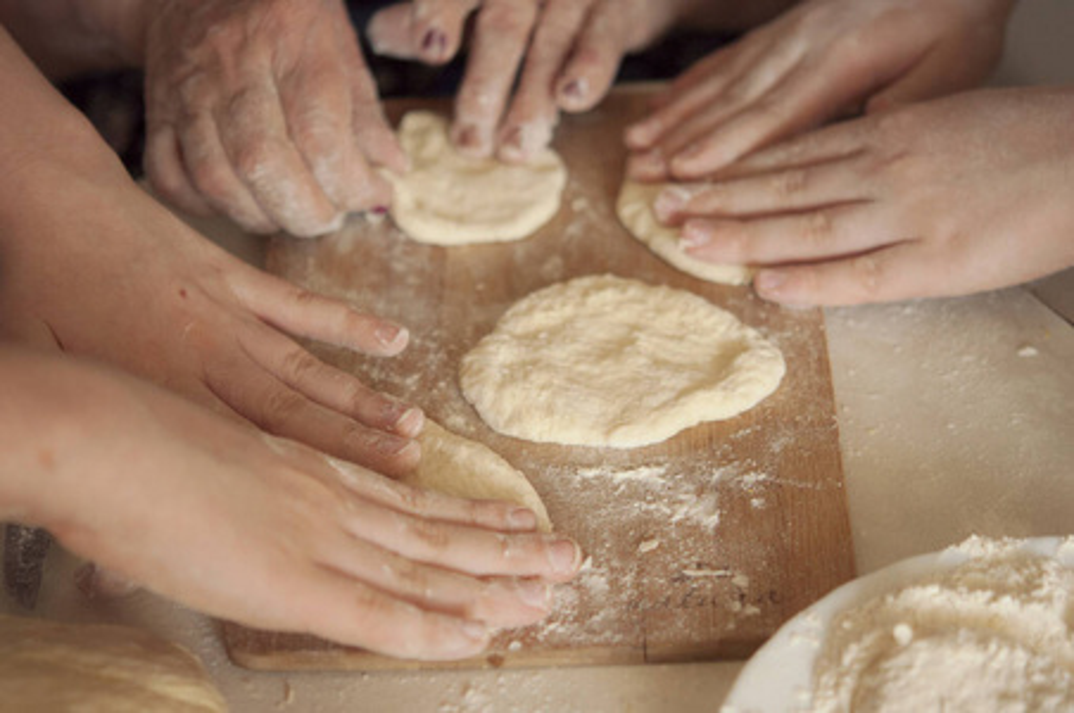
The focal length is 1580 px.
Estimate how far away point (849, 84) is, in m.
0.730
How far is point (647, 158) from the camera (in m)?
0.728
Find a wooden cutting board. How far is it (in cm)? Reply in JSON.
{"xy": [628, 509], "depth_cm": 60.0}
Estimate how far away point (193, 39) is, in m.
0.704
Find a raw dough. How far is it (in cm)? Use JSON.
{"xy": [616, 364], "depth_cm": 64.9}
